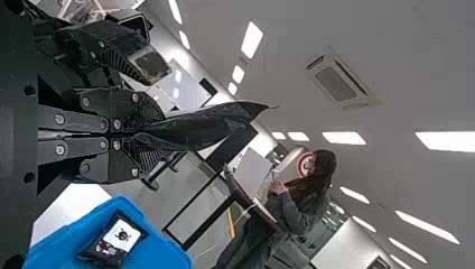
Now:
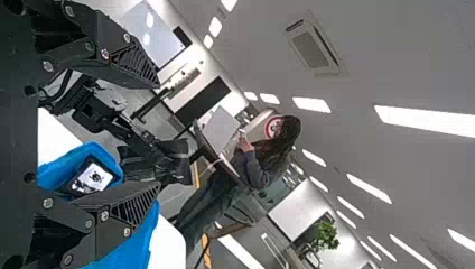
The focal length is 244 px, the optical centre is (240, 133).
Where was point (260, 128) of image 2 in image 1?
[292, 167]
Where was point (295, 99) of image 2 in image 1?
[325, 134]
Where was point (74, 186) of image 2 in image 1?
[98, 248]
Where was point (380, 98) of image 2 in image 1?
[419, 124]
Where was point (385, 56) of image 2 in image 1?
[418, 80]
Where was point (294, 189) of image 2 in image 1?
[336, 232]
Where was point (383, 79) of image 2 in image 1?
[420, 103]
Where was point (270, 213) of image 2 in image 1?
[313, 260]
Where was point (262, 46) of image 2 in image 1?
[285, 86]
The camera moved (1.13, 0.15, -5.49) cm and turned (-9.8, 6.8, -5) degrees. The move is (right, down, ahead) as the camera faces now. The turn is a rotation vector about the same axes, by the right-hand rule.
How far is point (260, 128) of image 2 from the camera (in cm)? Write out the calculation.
Match in image 1: (292, 167)
Lens distortion: small
Without the rotation = (292, 167) rotated by (9.8, -6.8, 5) degrees = (261, 128)
Shift in x = 261 - 260 = 1 px, too small to triangulate
Depth by eye ≈ 737.0 cm
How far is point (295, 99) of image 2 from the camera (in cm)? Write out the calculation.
Match in image 1: (325, 134)
Lens distortion: small
Without the rotation = (325, 134) rotated by (9.8, -6.8, 5) degrees = (296, 99)
Shift in x = 296 - 295 = 1 px, too small to triangulate
Depth by eye ≈ 506.6 cm
